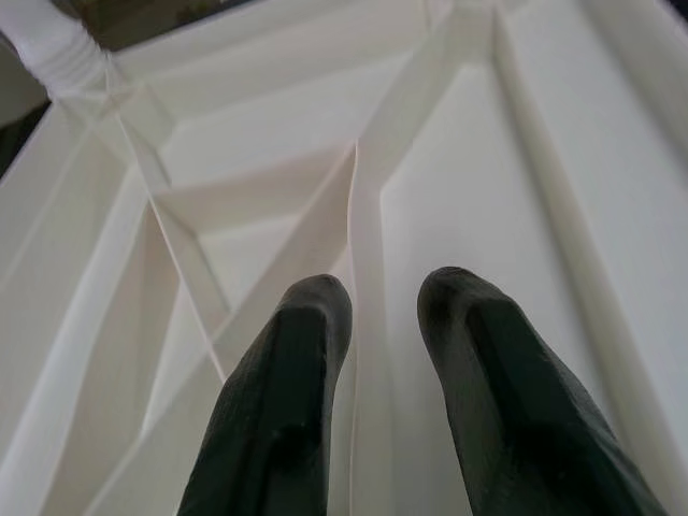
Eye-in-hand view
What's the distance between point 525,344 and point 172,149? Answer in centimeters. -> 21.1
Give me the range from the camera to point 598,72. Answer in centimeters. -> 15.7
Say the depth of point 618,328. Answer in centimeters. -> 10.7
